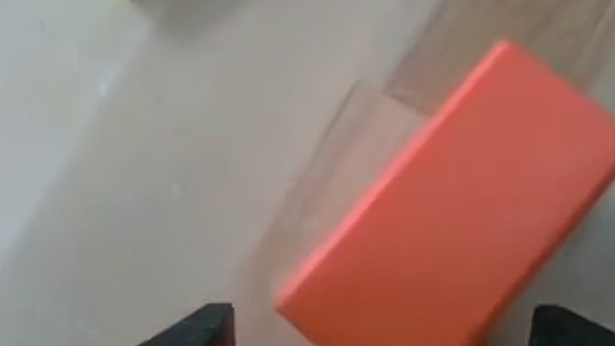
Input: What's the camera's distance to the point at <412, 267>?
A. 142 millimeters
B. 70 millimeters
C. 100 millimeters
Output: C
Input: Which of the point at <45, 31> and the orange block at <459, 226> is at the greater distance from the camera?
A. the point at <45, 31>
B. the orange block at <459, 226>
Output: A
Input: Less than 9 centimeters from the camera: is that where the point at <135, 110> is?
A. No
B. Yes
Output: A
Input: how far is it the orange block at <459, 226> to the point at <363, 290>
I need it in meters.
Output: 0.018 meters
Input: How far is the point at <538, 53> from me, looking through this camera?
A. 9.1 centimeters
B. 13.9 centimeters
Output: B
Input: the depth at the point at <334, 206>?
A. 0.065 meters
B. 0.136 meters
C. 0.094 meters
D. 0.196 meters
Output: B
